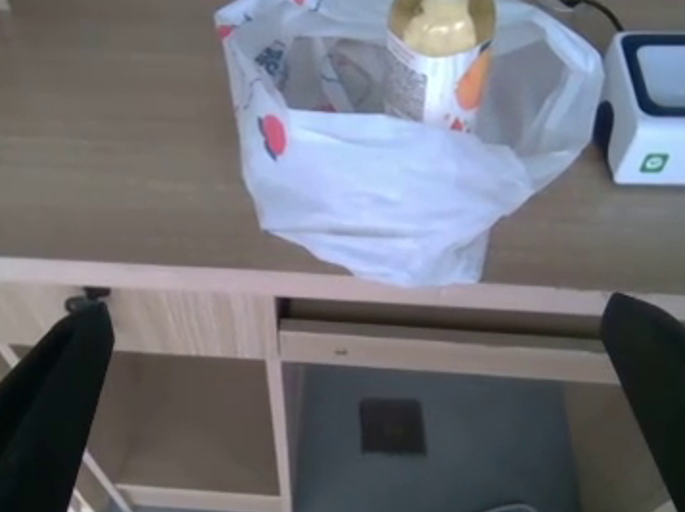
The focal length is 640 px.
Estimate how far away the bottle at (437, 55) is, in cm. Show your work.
Physical size ≈ 6.6 cm
Endpoints: (389, 50), (490, 62)
Apparent size = √((490 - 389)² + (62 - 50)²) = 102 px
Depth = focal length · physical size / apparent size = 640 · 6.6 / 102 = 41.4 cm
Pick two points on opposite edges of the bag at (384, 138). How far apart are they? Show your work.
Physical size ≈ 26.2 cm
Endpoints: (240, 138), (590, 138)
Apparent size = 590 - 240 = 350 px
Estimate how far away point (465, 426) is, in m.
1.174
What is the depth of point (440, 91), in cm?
41.8
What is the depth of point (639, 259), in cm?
46.3
